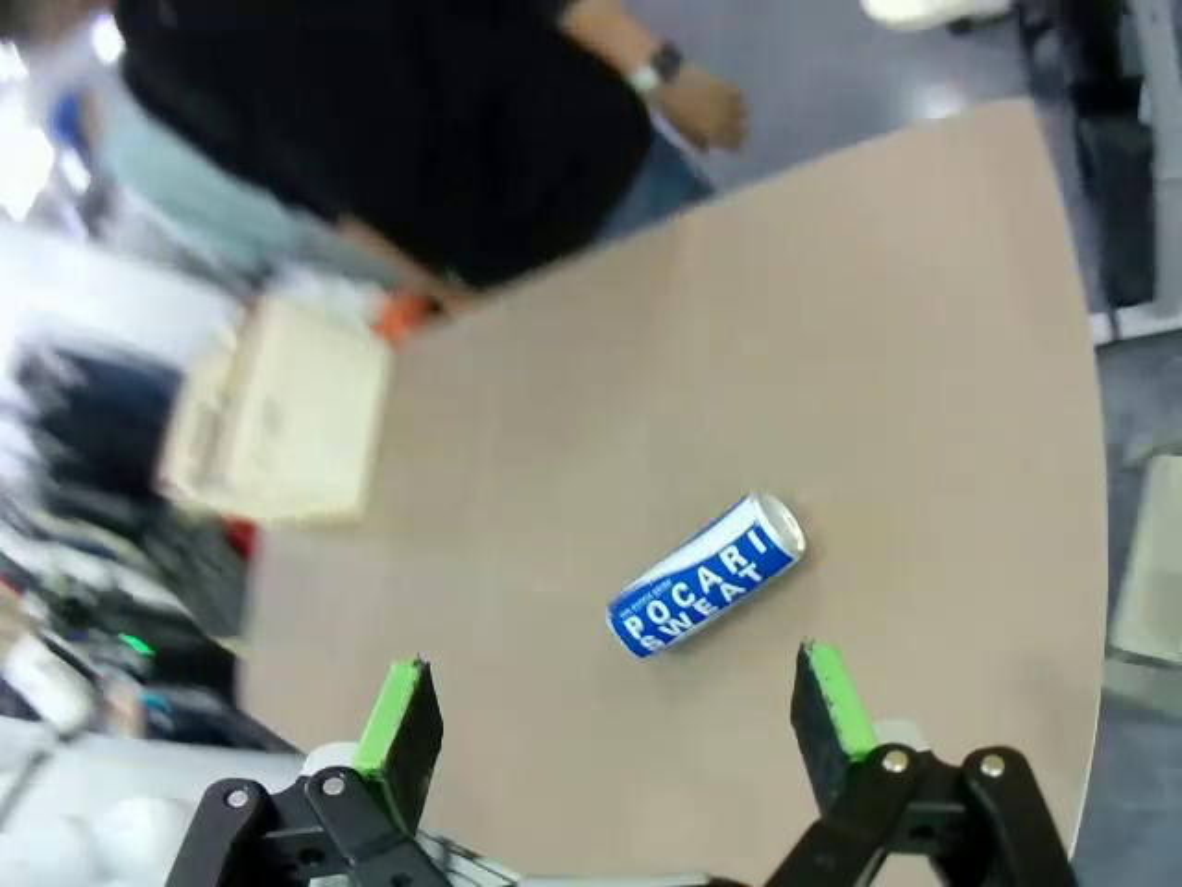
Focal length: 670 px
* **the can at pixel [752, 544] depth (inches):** 15
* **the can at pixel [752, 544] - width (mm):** 46
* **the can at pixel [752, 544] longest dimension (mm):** 134
